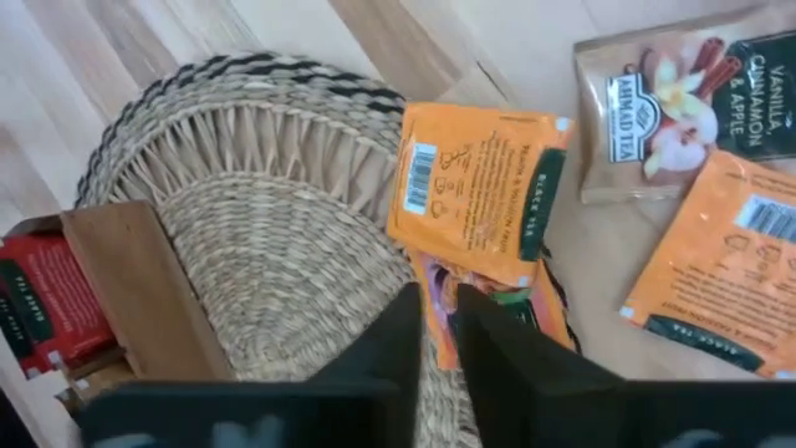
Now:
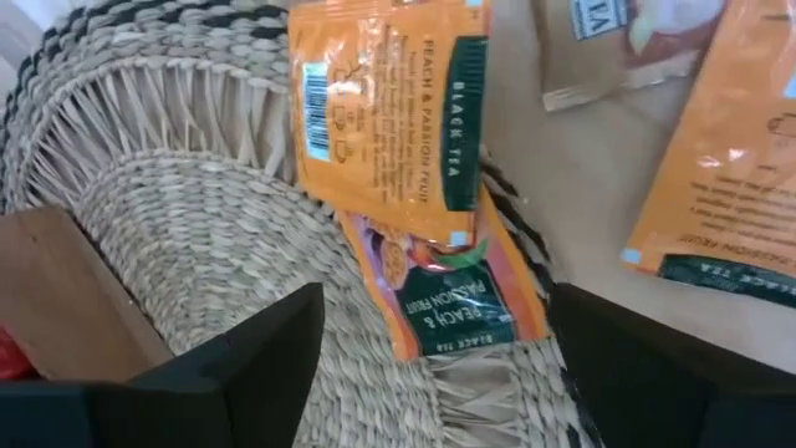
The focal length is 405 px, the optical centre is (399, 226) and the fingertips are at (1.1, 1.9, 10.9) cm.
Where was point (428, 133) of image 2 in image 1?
[513, 205]
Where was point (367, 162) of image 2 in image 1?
[459, 219]
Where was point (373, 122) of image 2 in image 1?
[470, 192]
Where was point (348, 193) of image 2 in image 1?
[434, 238]
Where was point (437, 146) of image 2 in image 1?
[519, 215]
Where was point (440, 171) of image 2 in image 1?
[519, 232]
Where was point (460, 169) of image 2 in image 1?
[534, 232]
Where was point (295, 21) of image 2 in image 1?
[412, 111]
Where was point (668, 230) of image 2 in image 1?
[654, 297]
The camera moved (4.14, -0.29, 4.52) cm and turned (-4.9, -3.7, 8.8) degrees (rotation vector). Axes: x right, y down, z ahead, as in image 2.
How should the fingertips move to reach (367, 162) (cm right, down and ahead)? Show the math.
In image 1: (459, 219)
Lens distortion: small
Corrected for the turn = (459, 219) rotated by (4.9, 3.7, -8.8) degrees = (482, 173)
Disparity in x = 482 - 367 = 115 px
Pixels from centre = 482 - 399 = 83 px
Depth = (focal length · move right - pixels from centre · move ahead) / disparity = (405 · 4.14 - 83 · 4.52) / 115 = (1676.7 - 375.16) / 115 = 1301.54 / 115 = 11.3 cm
Right of the camera = (x - centre x) · depth / focal length = (367 - 399) · 11.3 / 405 = -0.9 cm
Down from the camera = (y - centre y) · depth / focal length = (162 - 226) · 11.3 / 405 = -1.8 cm
From the fingertips = (right, down, depth) - fingertips = (-0.9, -1.8, 11.3) - (1.1, 1.9, 10.9) = (-2.0, -3.7, 0.4) cm
If I closed now, would that point be between the fingertips? no
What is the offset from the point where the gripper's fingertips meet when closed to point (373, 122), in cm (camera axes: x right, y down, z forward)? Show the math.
In image 1: (470, 192)
Lens distortion: small
Corrected for the turn = (470, 192) rotated by (4.9, 3.7, -8.8) degrees = (489, 143)
Disparity in x = 489 - 373 = 116 px
Pixels from centre = 489 - 399 = 90 px
Depth = (focal length · move right - pixels from centre · move ahead) / disparity = (405 · 4.14 - 90 · 4.52) / 116 = (1676.7 - 406.8) / 116 = 1269.9 / 116 = 10.9 cm
Right of the camera = (x - centre x) · depth / focal length = (373 - 399) · 10.9 / 405 = -0.7 cm
Down from the camera = (y - centre y) · depth / focal length = (122 - 226) · 10.9 / 405 = -2.8 cm
From the fingertips = (right, down, depth) - fingertips = (-0.7, -2.8, 10.9) - (1.1, 1.9, 10.9) = (-1.8, -4.7, 0.0) cm
If I closed now, would that point be between the fingertips? no
